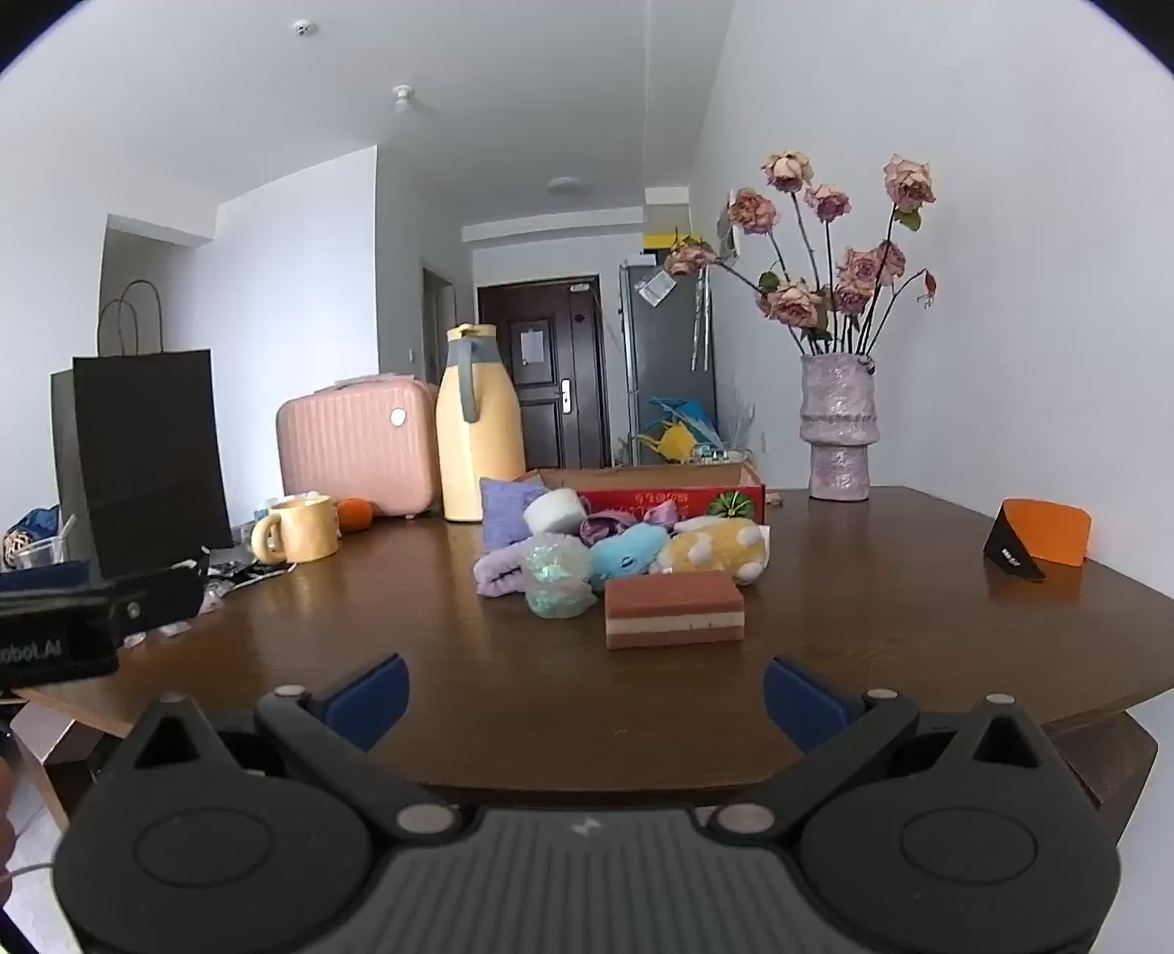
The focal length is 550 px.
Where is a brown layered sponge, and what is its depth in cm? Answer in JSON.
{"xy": [662, 607], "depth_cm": 37.3}
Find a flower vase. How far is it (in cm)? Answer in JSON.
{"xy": [837, 415], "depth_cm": 79.5}
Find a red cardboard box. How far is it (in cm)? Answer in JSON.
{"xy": [735, 498], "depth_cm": 60.0}
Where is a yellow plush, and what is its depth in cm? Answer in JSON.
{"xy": [731, 544], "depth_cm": 46.8}
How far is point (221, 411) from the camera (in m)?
3.039
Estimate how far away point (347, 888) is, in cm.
4.4
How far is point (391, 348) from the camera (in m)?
3.127
